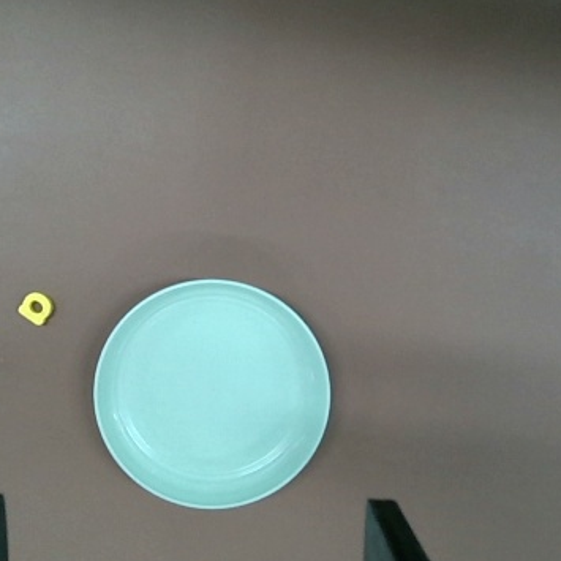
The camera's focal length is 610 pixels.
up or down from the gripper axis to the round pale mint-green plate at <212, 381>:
down
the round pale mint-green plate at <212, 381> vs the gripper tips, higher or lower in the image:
higher
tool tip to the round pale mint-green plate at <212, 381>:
373 mm
